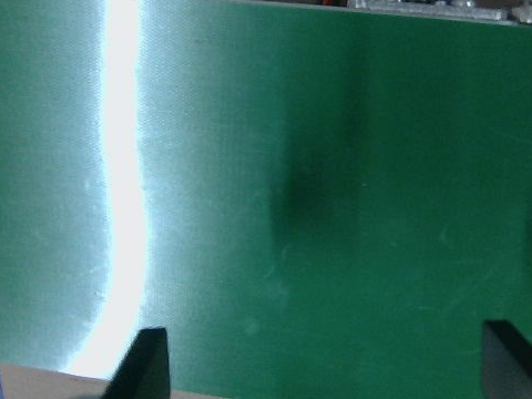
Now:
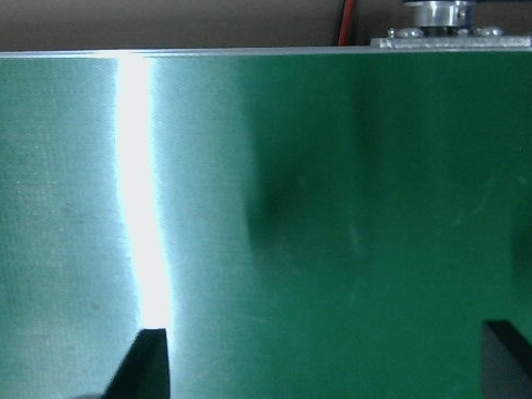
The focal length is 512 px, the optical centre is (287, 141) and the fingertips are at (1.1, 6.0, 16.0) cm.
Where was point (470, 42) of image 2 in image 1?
[442, 11]
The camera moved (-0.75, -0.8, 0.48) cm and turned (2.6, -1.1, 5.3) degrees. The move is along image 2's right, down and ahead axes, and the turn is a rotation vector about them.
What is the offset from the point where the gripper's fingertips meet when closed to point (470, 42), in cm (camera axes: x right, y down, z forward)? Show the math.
In image 1: (442, 11)
Lens distortion: small
Corrected for the turn = (442, 11) rotated by (-2.6, 1.1, -5.3) degrees = (439, 21)
Shift in x = 439 - 470 = -31 px
Pixels from centre = 439 - 287 = 152 px
Depth = (focal length * move right - pixels from centre * move ahead) / shift = (512 * (-0.75) - 152 * 0.48) / (-31) = (-384 - 72.96) / (-31) = -456.96 / (-31) = 14.7 cm
Right of the camera = (x - centre x) * depth / focal length = (470 - 287) * 14.7 / 512 = 5.3 cm
Down from the camera = (y - centre y) * depth / focal length = (42 - 141) * 14.7 / 512 = -2.8 cm
From the fingertips = (right, down, depth) - fingertips = (5.3, -2.8, 14.7) - (1.1, 6.0, 16.0) = (4.2, -8.8, -1.3) cm
Would the fingertips close on that exact spot? no
